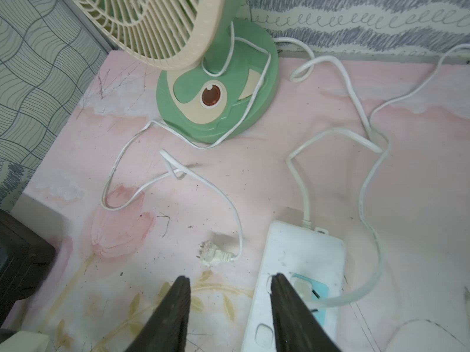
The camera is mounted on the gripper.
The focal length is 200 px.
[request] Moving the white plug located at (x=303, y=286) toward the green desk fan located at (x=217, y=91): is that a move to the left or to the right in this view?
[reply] left
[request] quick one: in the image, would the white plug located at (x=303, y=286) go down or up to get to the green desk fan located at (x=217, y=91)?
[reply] up
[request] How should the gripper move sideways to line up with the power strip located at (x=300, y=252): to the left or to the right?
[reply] right
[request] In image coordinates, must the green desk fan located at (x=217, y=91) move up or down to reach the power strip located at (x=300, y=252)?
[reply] down
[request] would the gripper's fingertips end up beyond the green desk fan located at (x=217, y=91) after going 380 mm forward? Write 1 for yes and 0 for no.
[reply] 1
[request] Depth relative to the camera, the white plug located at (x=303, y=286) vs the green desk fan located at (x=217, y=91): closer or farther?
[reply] closer
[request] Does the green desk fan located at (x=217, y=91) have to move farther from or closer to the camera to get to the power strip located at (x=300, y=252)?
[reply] closer
